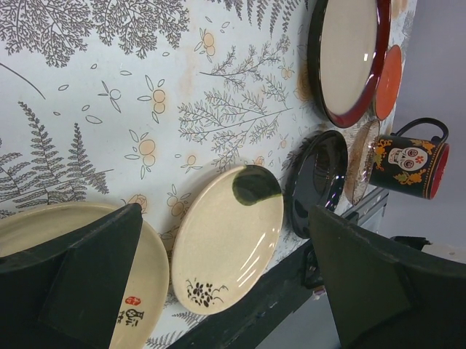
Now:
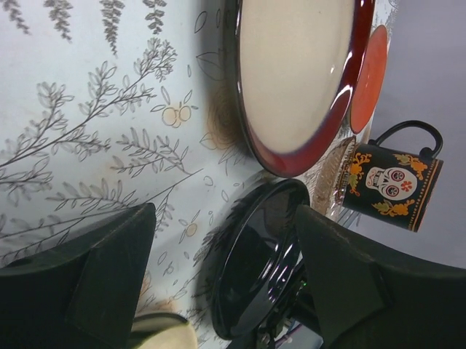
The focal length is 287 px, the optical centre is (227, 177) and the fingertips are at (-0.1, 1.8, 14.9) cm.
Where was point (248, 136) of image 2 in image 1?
[321, 93]
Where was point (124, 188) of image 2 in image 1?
[263, 103]
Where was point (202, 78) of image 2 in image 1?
[297, 57]
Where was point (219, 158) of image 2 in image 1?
[300, 105]
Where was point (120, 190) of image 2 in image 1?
[262, 103]
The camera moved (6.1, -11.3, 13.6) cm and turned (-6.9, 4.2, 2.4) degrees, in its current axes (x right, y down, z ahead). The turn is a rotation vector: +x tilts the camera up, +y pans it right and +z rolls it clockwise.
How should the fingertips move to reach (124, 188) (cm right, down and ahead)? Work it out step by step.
In image 1: (263, 103)
Lens distortion: small
With the camera's turn undone = (263, 103) rotated by (6.9, -4.2, -2.4) degrees = (239, 64)
Disparity in y = 64 - 188 = -124 px
Pixels from centre = 64 - 177 = -113 px
Depth = (focal length * move down - pixels from centre * move ahead) / disparity = (287 * (-11.3) - (-113) * 13.6) / (-124) = (-3243.1 - (-1536.8)) / (-124) = -1706.3 / (-124) = 13.8 cm
Right of the camera = (x - centre x) * depth / focal length = (124 - 227) * 13.8 / 287 = -5.0 cm
Down from the camera = (y - centre y) * depth / focal length = (188 - 177) * 13.8 / 287 = 0.5 cm
Offset = (right, down, depth) - fingertips = (-5.0, 0.5, 13.8) - (-0.1, 1.8, 14.9) = (-4.9, -1.3, -1.1) cm
Is that point where the fingertips would close? maybe
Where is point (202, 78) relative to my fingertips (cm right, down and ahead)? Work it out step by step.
In image 1: (297, 57)
Lens distortion: small
With the camera's turn undone = (297, 57) rotated by (6.9, -4.2, -2.4) degrees = (273, 14)
Disparity in x = 273 - 202 = 71 px
Pixels from centre = 273 - 227 = 46 px
Depth = (focal length * move right - pixels from centre * move ahead) / disparity = (287 * 6.1 - 46 * 13.6) / 71 = (1750.7 - 625.6) / 71 = 1125.1 / 71 = 15.8 cm
Right of the camera = (x - centre x) * depth / focal length = (202 - 227) * 15.8 / 287 = -1.4 cm
Down from the camera = (y - centre y) * depth / focal length = (78 - 177) * 15.8 / 287 = -5.5 cm
Offset = (right, down, depth) - fingertips = (-1.4, -5.5, 15.8) - (-0.1, 1.8, 14.9) = (-1.3, -7.3, 0.9) cm
Is that point where the fingertips would close? no
